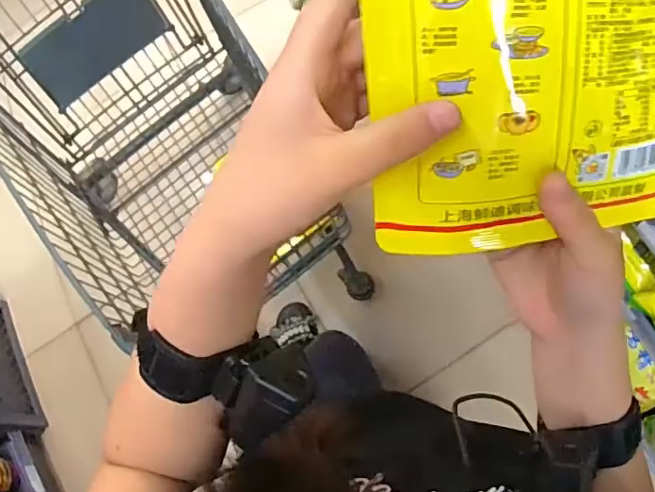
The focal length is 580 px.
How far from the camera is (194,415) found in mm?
309

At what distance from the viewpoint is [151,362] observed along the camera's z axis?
11.20 inches

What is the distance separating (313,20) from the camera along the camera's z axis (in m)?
0.210

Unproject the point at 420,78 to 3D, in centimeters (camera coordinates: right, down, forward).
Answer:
(3.6, -6.5, 21.8)

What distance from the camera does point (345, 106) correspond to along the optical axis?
250mm

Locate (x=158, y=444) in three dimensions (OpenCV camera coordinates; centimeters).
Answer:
(-9.7, 11.3, 30.6)

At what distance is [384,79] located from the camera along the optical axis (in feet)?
0.731

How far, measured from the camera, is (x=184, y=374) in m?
0.283

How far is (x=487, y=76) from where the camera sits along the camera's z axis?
21.2 centimetres

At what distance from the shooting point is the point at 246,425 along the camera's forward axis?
1.034 feet

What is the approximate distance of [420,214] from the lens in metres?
0.251

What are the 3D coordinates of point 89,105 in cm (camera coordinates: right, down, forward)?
(-48.2, -27.3, 107.1)
